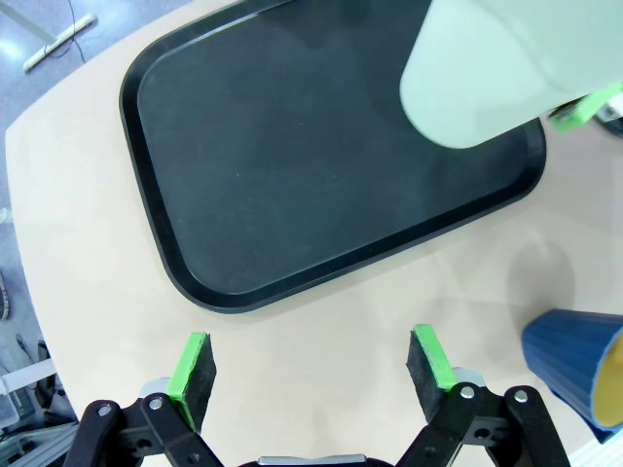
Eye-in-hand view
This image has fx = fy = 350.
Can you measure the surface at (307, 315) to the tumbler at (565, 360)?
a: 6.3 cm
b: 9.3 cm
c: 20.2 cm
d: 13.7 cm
c
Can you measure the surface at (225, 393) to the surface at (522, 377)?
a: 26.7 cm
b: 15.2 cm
a
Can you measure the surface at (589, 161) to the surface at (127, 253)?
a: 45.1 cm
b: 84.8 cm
a
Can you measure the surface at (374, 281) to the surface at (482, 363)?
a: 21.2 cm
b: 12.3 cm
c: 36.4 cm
b
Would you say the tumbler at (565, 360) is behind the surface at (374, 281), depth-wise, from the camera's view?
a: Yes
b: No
b
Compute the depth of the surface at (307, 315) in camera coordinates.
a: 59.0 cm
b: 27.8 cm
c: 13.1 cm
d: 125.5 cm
b
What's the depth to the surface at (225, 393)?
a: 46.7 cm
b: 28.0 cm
b
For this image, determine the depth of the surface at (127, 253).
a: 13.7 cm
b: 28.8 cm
b
